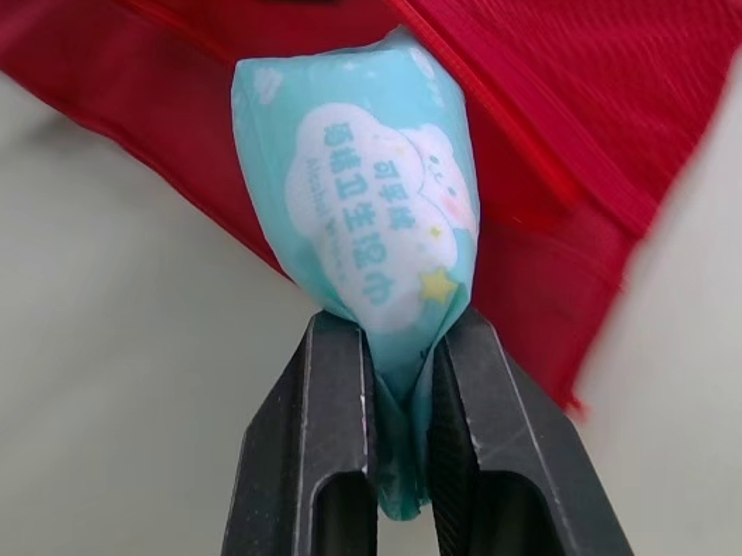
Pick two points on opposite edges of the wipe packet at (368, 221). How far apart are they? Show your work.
True span ≈ 7.2 cm
Opposite edges: (336, 51), (423, 504)
Apparent span = √((423 − 336)² + (504 − 51)²) = 461 px
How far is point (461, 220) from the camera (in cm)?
7.7
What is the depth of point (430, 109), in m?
0.085
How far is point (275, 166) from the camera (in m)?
0.082
